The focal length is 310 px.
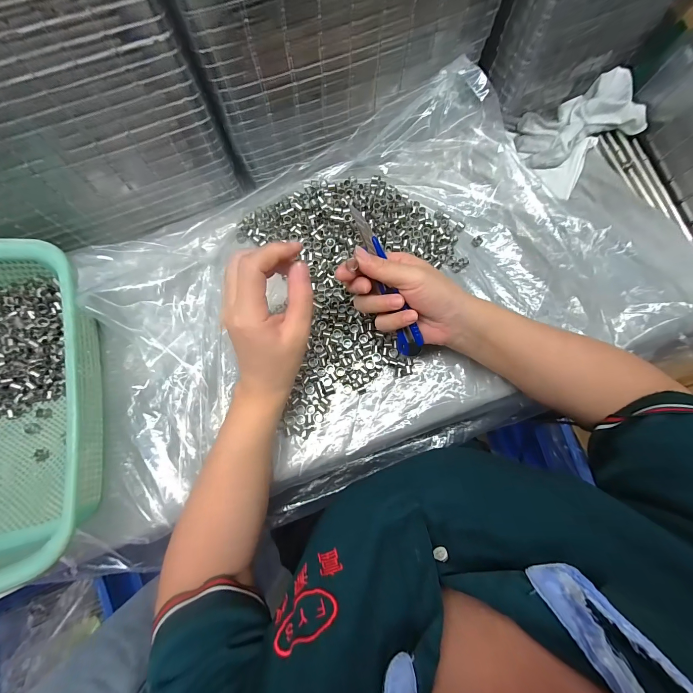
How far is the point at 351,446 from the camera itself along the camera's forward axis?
31.7cm

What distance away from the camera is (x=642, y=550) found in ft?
0.544

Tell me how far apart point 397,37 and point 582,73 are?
232 millimetres

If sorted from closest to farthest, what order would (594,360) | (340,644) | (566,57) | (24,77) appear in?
(340,644) < (24,77) < (594,360) < (566,57)

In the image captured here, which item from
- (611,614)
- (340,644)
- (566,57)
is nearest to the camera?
(611,614)

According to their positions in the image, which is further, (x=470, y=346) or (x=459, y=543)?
(x=470, y=346)

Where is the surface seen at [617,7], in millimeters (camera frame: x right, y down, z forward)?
(259, -324, 293)

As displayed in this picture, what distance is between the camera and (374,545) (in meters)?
0.235

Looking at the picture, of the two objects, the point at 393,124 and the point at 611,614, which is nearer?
the point at 611,614

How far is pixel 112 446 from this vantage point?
0.319m

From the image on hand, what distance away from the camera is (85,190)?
0.947 feet

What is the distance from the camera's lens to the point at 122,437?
321 millimetres

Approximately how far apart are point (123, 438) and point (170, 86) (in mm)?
330

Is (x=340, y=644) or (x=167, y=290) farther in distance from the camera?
(x=167, y=290)

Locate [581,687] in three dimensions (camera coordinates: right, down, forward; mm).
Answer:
(103, 149, 134)

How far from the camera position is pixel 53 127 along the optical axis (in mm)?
237

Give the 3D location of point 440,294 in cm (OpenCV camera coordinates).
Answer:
(7.9, -4.4, 25.9)

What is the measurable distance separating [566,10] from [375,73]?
6.98 inches

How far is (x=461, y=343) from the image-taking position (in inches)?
11.39

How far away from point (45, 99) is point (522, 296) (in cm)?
45.2

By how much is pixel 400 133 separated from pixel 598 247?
0.826 ft

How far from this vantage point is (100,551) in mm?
303

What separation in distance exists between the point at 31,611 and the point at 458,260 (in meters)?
1.114
